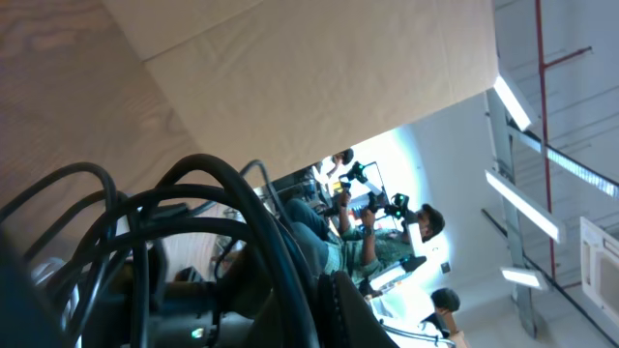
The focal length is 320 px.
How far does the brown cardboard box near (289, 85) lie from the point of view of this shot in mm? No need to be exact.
~765 mm.
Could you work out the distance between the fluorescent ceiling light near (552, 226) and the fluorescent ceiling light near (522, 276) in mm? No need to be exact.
~1175 mm.
